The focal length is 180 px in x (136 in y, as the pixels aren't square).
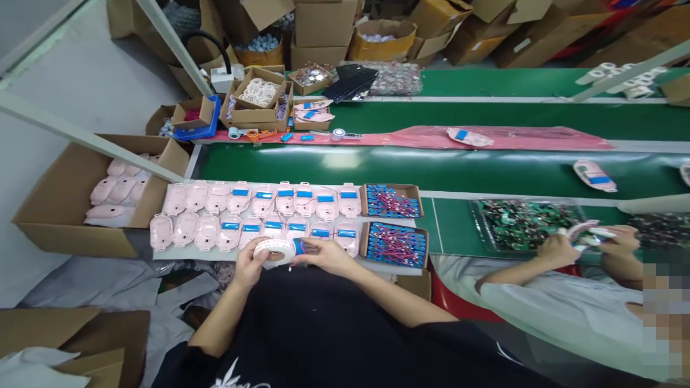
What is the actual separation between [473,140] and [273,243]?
1.174 meters

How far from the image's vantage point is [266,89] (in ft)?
2.475

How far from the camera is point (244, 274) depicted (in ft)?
0.966

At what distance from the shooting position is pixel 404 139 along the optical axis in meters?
1.042

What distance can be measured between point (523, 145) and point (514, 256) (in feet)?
2.286

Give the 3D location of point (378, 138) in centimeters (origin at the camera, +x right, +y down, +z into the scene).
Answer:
(15.0, -37.2, 100.0)

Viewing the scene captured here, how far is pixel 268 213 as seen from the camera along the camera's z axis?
71.0 centimetres

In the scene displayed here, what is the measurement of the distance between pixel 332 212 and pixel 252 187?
0.386 metres

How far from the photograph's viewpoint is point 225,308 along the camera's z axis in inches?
11.50

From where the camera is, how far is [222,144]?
2.898ft

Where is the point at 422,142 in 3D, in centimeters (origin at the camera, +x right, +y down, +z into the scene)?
(35.6, -33.9, 105.7)

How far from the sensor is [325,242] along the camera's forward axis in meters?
0.394

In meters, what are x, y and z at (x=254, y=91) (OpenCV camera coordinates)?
(-0.401, -0.629, 0.730)

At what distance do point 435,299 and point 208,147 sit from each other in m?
1.729

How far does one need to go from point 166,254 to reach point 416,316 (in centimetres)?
87.6

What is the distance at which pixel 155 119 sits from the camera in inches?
36.94

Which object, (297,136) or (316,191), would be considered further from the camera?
(297,136)

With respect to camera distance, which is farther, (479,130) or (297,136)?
(479,130)

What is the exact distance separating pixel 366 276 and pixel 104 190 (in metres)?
1.308

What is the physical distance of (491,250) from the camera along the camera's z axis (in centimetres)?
97.3
